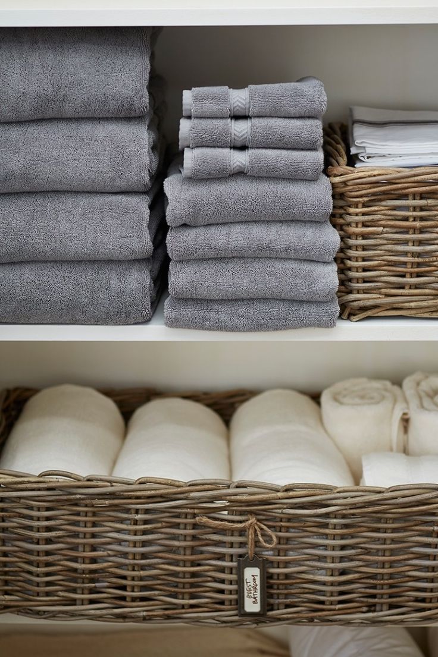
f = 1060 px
width of the stacked folded linen at (x=251, y=211), in metres? No need to be exact.
0.2 m
Quick check: the cream rolled towel at (x=285, y=442) wider than 0.3 m?
A: Yes B: No
B
Length of the twine bow at (x=246, y=525)?
A: 0.2 m B: 0.1 m
B
Give the true size of the stacked folded linen at (x=251, y=211) along its longest axis.
A: 0.6 m B: 0.3 m
B
